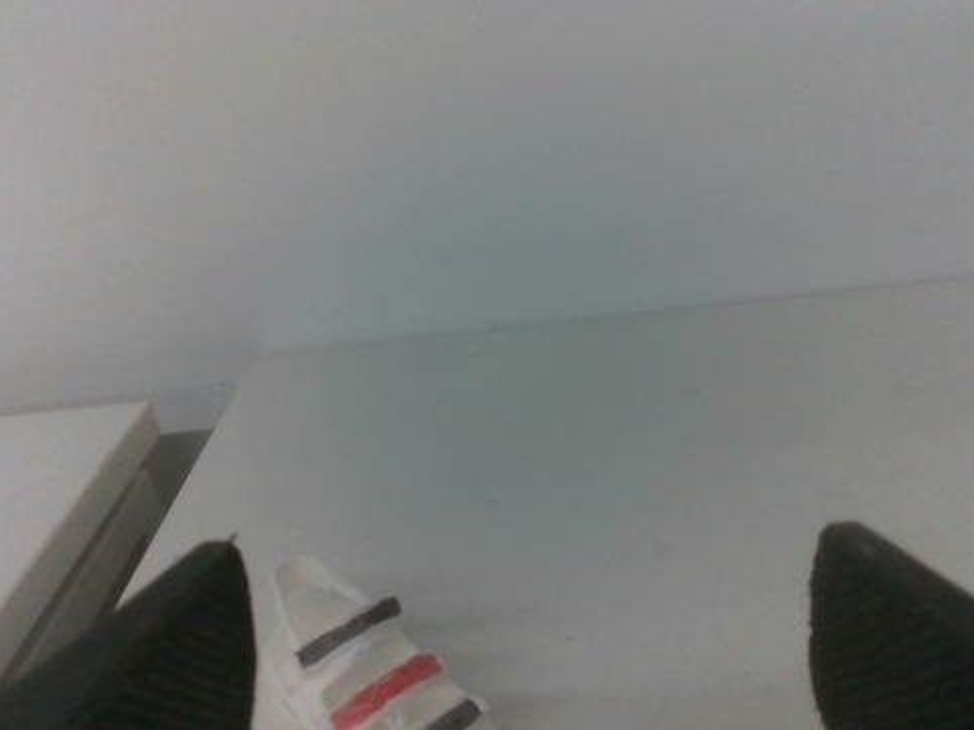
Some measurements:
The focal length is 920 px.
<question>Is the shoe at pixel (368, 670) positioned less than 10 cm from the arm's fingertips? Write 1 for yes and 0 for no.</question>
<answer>0</answer>
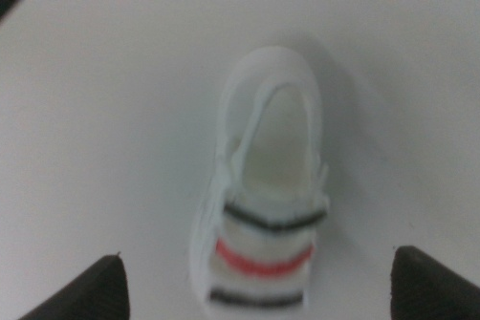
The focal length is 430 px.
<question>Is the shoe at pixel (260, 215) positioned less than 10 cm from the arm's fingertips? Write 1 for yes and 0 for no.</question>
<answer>1</answer>
